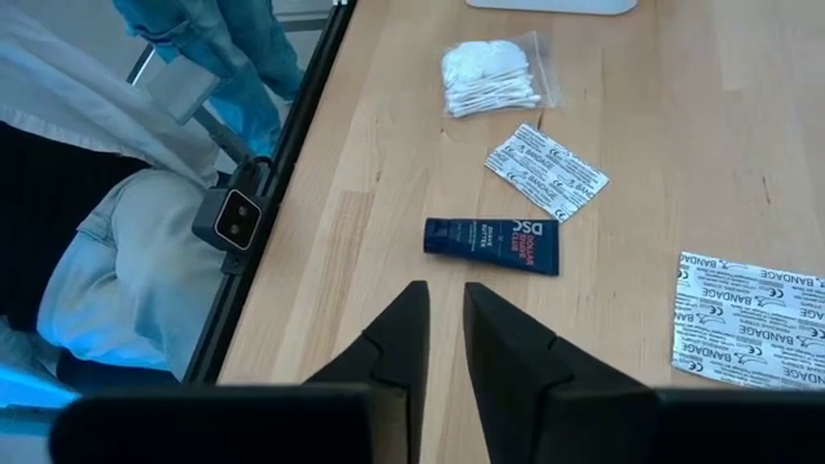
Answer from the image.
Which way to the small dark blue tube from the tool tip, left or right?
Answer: Relative to the end effector, the small dark blue tube falls on the right.
